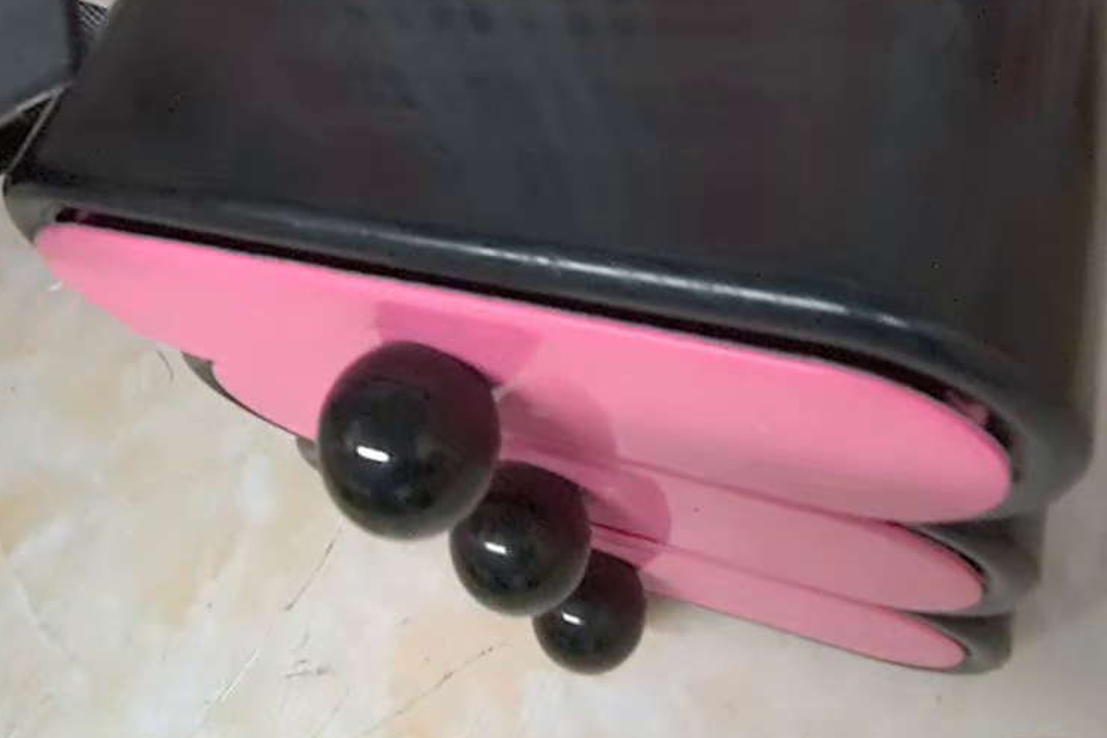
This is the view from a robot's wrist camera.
Edge to edge, how wide is the black knob at x=409, y=432? A rough figure will do. Answer: 3 cm
